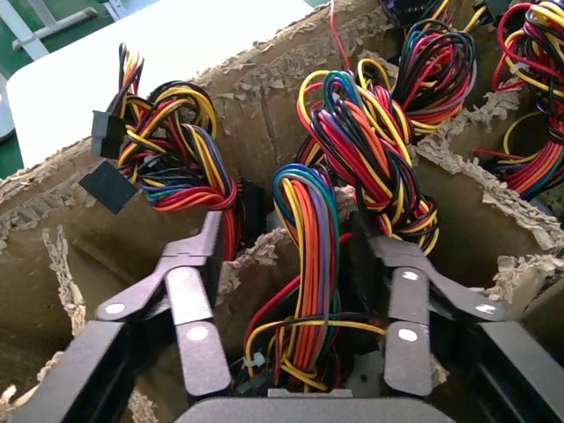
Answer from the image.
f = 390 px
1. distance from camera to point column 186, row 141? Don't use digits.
Eight inches
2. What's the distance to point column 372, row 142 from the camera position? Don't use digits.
Six inches
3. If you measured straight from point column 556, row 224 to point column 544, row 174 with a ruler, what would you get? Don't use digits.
Two inches
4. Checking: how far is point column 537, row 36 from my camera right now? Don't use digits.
Seven inches
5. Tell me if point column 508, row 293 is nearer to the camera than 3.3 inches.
No
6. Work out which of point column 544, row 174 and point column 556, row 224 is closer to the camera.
Point column 556, row 224
